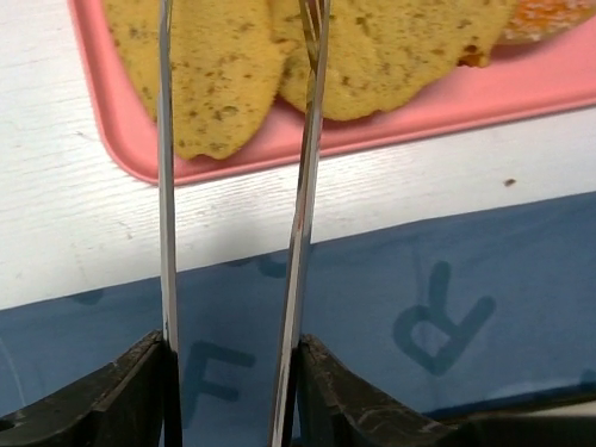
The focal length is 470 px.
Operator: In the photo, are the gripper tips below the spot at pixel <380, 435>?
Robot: no
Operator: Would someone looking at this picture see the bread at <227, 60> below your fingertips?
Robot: no
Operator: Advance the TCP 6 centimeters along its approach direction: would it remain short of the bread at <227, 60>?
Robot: yes
